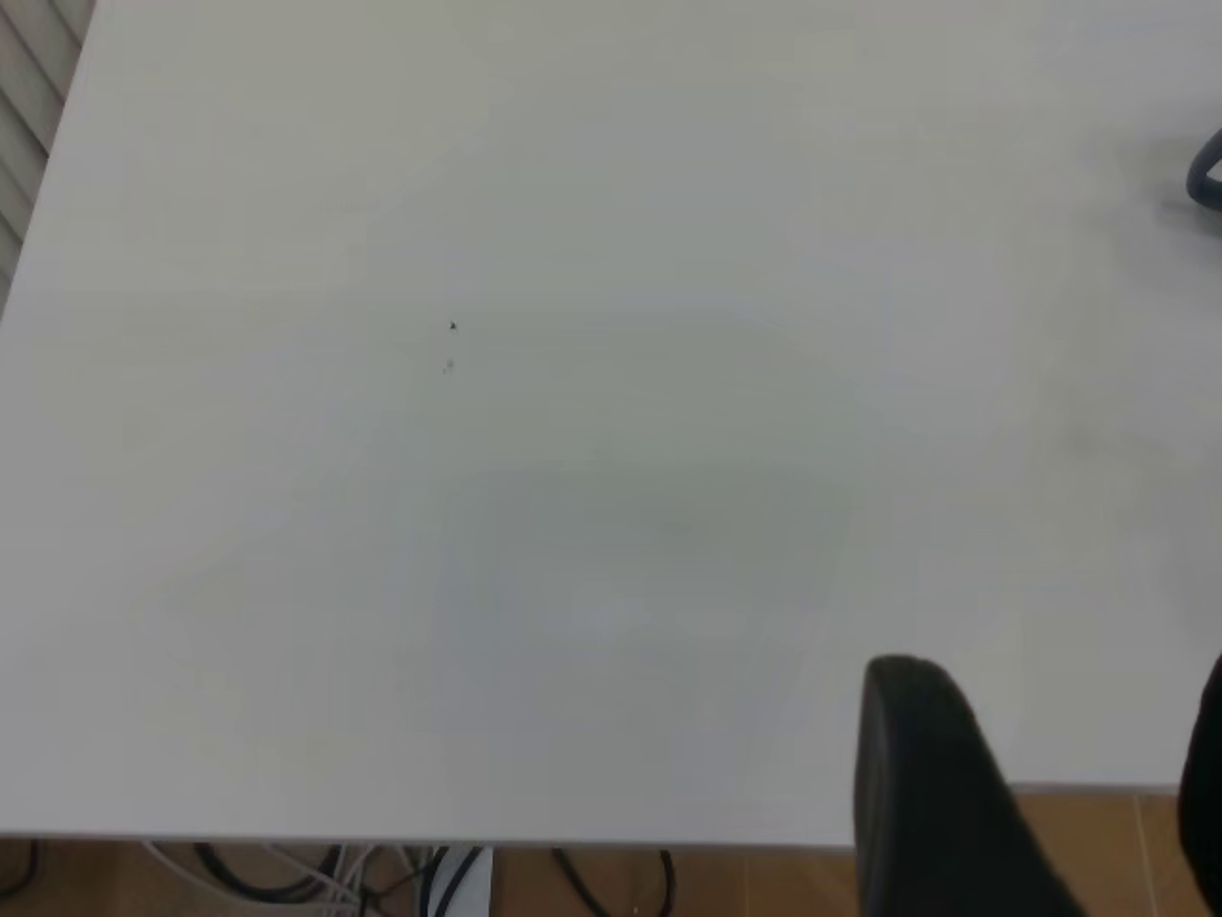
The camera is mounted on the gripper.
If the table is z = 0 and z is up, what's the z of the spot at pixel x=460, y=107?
0 mm
